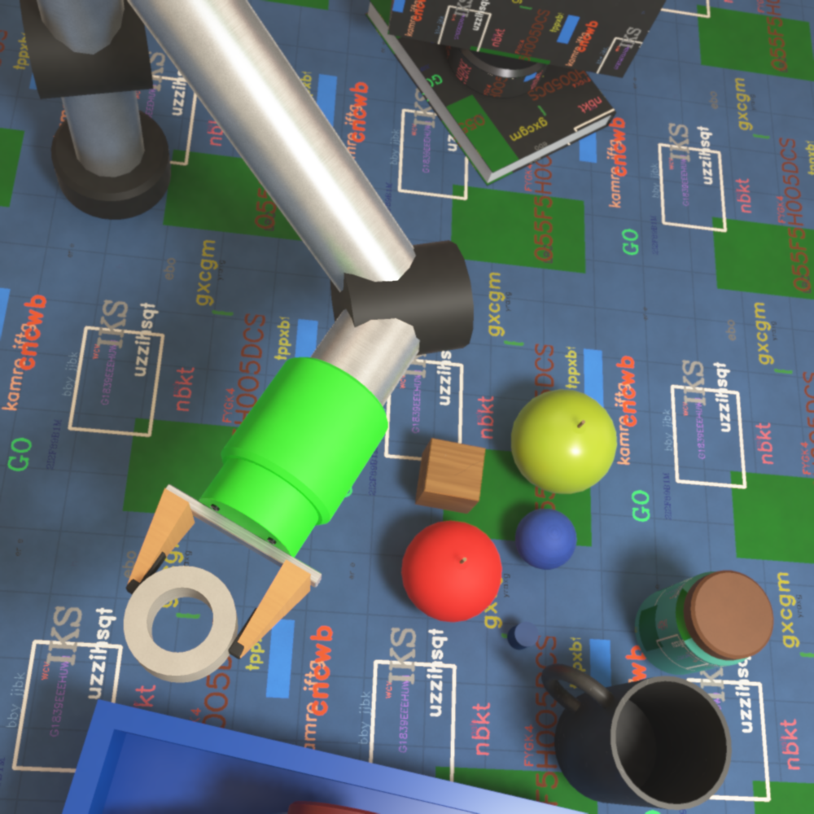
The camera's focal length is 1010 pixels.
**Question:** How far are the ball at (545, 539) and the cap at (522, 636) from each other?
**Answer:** 67 millimetres.

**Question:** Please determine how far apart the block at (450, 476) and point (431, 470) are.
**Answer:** 14 millimetres.

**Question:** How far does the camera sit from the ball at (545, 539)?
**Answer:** 687 millimetres.

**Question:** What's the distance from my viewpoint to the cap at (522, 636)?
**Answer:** 683 millimetres.

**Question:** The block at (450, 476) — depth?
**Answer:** 694 millimetres.

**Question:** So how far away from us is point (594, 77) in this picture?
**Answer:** 878 millimetres.

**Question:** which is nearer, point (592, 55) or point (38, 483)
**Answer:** Point (38, 483).

